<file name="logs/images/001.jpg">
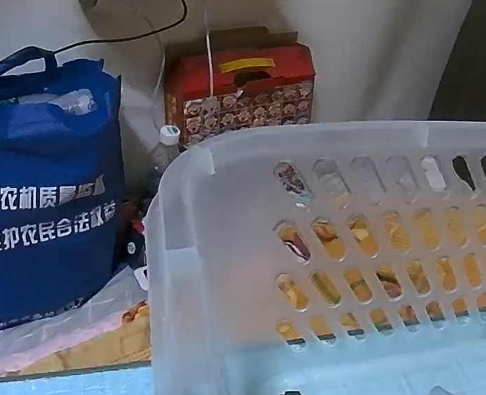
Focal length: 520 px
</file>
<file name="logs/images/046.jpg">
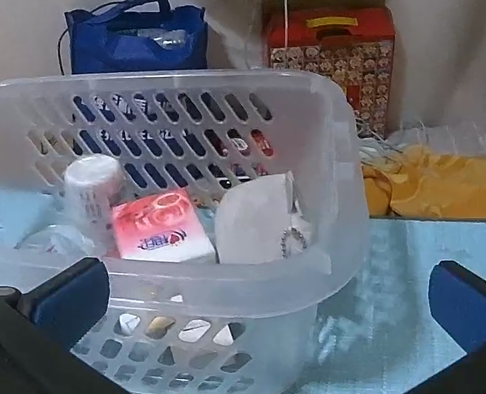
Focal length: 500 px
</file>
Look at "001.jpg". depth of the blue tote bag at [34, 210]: 62.0 cm
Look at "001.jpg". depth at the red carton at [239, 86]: 83.1 cm
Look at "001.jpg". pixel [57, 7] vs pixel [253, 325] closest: pixel [253, 325]
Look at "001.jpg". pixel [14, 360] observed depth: 62.2 cm
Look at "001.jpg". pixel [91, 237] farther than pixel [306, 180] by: 48.3 cm
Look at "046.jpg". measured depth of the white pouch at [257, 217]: 27.4 cm
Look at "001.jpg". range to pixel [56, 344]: 64.2 cm
